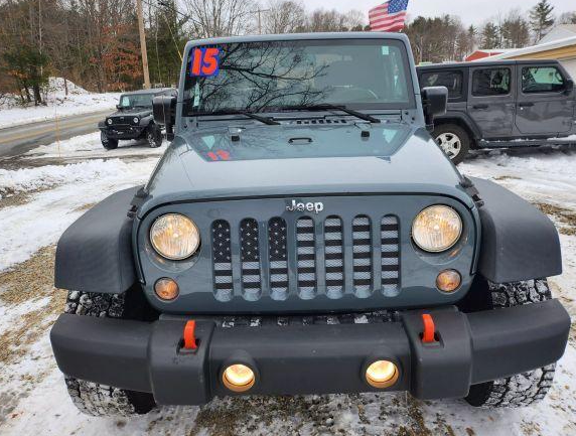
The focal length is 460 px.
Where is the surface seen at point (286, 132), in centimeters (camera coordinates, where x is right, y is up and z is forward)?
(-1, 48, 254)

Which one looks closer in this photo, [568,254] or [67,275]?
[67,275]

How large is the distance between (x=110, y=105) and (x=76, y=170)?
1030 inches

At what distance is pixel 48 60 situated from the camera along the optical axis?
3069cm

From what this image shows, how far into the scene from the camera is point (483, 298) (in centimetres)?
204

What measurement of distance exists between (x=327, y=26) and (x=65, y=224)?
30.4 meters

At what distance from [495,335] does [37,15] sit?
39.7m

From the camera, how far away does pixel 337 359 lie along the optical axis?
166 cm

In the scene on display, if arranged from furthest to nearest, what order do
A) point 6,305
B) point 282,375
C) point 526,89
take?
point 526,89, point 6,305, point 282,375

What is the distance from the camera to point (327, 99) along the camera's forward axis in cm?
283

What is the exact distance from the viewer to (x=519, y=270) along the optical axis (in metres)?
1.79

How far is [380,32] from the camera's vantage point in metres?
3.08

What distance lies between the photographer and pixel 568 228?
4.80 m

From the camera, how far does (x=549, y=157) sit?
8.60m

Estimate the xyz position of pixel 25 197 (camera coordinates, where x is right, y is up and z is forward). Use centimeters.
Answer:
(-404, 31, 704)

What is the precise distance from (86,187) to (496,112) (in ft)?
23.9

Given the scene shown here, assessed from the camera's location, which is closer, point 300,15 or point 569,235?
point 569,235

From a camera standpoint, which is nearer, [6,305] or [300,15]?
[6,305]

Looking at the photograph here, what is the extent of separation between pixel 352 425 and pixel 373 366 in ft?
2.13

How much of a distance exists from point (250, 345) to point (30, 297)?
2822mm

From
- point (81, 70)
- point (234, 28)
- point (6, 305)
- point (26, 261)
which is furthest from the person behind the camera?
point (81, 70)

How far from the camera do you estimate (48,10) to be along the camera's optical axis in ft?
111

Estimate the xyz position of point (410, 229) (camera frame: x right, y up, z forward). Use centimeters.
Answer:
(47, -4, 176)
